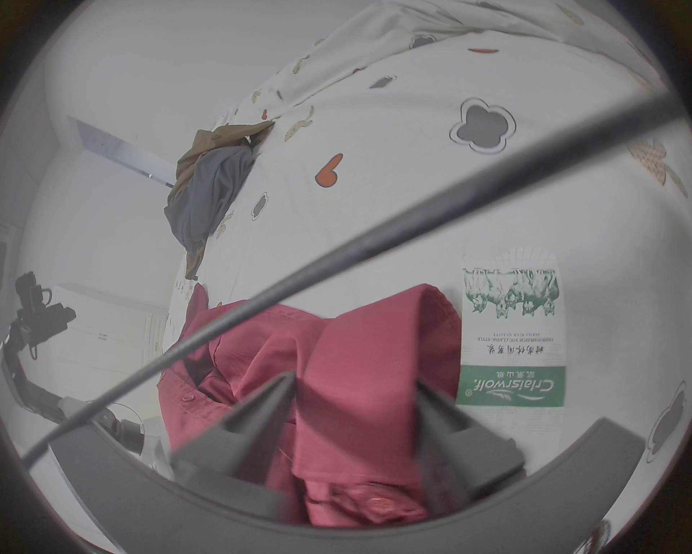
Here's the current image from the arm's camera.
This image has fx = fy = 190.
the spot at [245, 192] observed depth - 33.9 centimetres
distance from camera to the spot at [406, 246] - 10.6 centimetres
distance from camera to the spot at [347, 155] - 16.5 centimetres
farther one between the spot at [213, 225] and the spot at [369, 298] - the spot at [213, 225]
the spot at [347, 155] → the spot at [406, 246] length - 12.2 centimetres
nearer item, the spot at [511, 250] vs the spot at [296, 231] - the spot at [511, 250]
